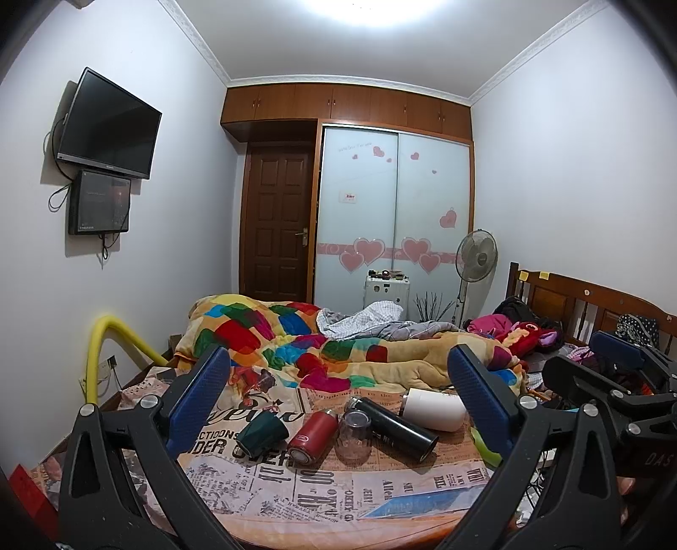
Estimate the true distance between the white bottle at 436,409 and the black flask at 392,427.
10.2 centimetres
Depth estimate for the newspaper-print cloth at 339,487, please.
33.1 centimetres
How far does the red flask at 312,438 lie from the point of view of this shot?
38.9 centimetres
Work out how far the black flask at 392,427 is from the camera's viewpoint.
42.4 centimetres
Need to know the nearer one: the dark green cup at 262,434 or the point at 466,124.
the dark green cup at 262,434
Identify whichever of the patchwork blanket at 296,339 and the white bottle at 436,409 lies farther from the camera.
the patchwork blanket
